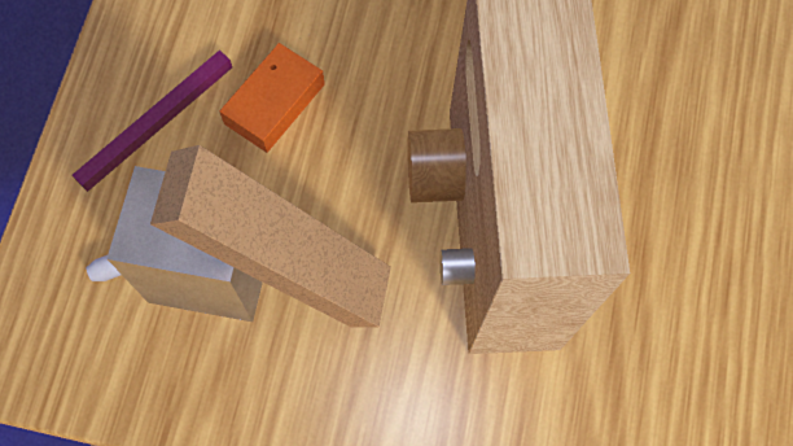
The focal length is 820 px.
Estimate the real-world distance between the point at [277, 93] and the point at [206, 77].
Roughly 2 inches.
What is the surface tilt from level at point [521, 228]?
Roughly 0 degrees.
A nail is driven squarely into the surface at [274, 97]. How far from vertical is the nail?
Roughly 0 degrees.
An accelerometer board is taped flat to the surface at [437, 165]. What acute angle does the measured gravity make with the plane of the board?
Roughly 65 degrees.
